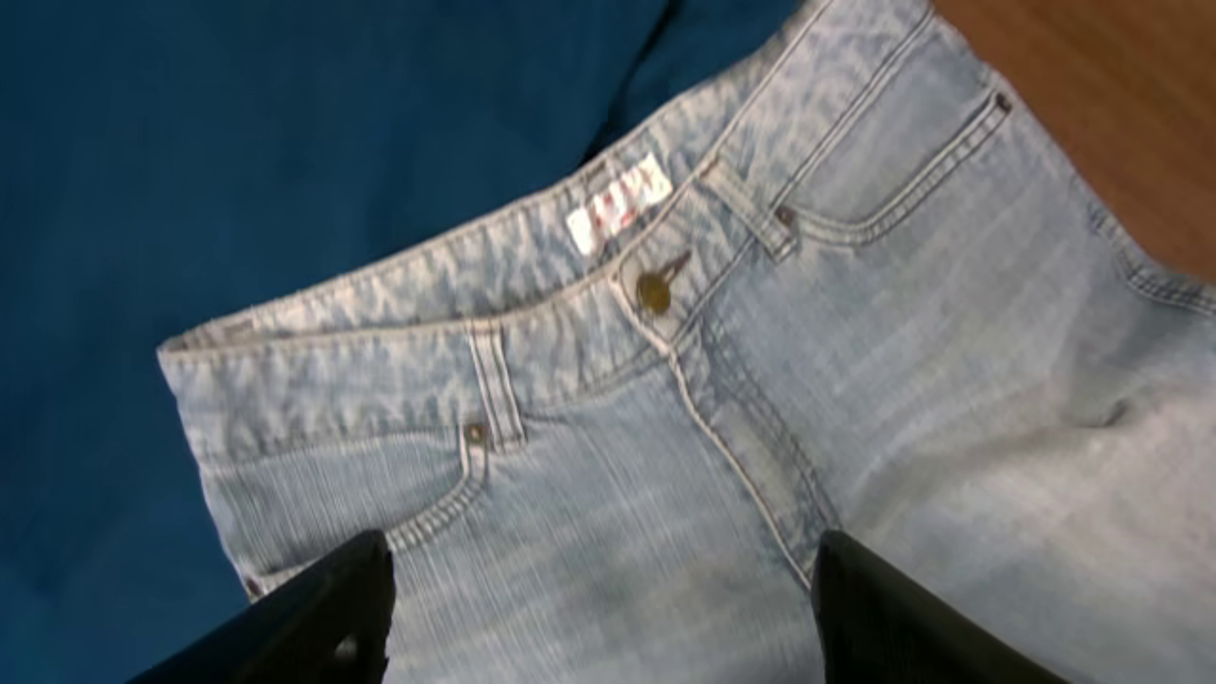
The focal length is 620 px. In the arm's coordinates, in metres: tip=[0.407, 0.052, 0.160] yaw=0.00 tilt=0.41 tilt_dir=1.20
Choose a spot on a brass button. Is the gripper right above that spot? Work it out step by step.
Brass button: at (652, 285)
Spot straight below the gripper: (546, 395)
Offset right in the picture ≈ 0.045 m
Offset up in the picture ≈ 0.046 m
Picture right, in the arm's axes = (cos(yaw), sin(yaw)) = (cos(0.00), sin(0.00)) = (1.000, 0.000)
Picture up, in the arm's axes = (-sin(yaw), cos(yaw)) = (0.000, 1.000)
Move = offset right * picture right + offset up * picture up = 0.045 * (1.000, 0.000) + 0.046 * (0.000, 1.000) = (0.045, 0.046) m
Goal = tip + move = (0.407, 0.052) + (0.045, 0.046) = (0.452, 0.098) m
Distance to move = sqrt(0.045^2 + 0.046^2) = 0.064 m
Lined up (within 0.02 m)? 0.064 >= 0.02, so no
